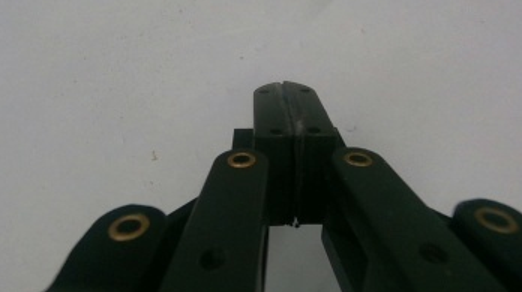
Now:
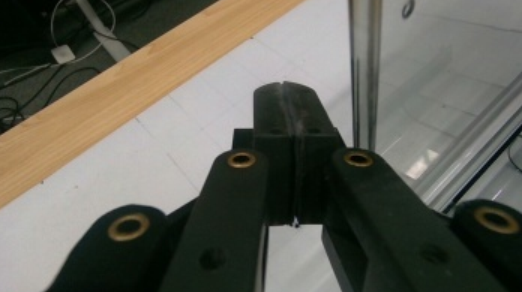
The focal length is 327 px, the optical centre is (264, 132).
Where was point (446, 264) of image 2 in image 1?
on the gripper
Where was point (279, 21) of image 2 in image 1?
out of view
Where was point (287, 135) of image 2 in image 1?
on the gripper
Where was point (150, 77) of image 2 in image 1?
out of view
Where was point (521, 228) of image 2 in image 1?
on the gripper
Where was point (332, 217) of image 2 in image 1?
on the gripper
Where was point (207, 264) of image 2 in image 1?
on the gripper
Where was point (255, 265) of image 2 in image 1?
on the gripper
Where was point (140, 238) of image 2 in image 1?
on the gripper
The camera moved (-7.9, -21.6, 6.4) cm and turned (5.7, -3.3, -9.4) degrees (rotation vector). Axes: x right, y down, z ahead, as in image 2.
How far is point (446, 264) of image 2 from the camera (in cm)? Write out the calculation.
Match in image 1: it moves with the camera, so can't triangulate
Depth by eye ≈ 5.0 cm
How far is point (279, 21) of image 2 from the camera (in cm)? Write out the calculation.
Match in image 1: out of view, so can't triangulate
Depth by eye ≈ 29.7 cm
